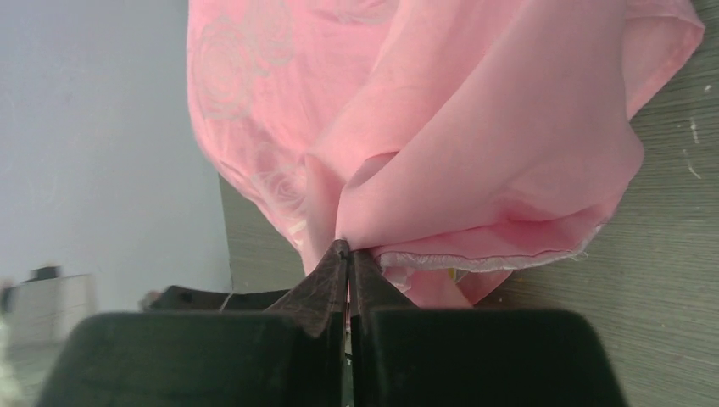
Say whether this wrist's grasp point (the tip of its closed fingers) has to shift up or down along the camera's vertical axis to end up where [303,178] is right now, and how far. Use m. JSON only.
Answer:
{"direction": "up", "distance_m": 0.048}

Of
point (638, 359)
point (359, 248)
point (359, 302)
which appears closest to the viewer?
point (359, 302)

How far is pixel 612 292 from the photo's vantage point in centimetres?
27.0

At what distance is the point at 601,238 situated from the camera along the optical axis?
0.270 metres

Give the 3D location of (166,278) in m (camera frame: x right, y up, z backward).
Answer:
(-0.395, -0.148, -0.764)

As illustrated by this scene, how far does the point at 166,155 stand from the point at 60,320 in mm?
709

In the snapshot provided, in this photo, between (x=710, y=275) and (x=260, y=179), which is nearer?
(x=710, y=275)

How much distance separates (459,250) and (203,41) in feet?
1.586

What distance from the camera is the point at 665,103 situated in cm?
23.3

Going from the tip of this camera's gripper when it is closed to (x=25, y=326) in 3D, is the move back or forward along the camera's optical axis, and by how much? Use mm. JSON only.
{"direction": "back", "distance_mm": 31}

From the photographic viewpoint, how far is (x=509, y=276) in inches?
12.85

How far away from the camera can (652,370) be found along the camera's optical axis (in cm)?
25.9

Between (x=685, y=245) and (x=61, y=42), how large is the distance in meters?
0.882

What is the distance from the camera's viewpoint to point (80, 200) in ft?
2.151

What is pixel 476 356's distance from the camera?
0.032 m

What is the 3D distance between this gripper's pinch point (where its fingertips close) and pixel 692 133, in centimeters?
23.6

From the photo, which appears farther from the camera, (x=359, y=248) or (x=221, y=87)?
(x=221, y=87)

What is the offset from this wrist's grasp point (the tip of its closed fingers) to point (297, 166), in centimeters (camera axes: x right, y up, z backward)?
(-5.7, 6.1, -23.1)

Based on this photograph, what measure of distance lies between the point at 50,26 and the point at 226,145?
1.477 feet

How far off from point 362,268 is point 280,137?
0.319m

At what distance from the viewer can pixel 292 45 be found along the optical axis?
0.372m

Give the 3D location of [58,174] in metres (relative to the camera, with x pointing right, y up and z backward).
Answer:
(-0.518, 0.059, -0.634)

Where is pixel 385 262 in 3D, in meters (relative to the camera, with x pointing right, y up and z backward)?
(0.011, -0.020, -0.134)

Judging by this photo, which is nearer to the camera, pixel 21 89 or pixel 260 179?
pixel 260 179

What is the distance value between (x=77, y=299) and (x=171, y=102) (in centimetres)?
72.8

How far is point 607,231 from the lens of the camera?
0.267 metres

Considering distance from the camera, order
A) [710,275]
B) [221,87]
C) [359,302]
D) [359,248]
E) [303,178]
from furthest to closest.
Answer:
[221,87]
[303,178]
[710,275]
[359,248]
[359,302]
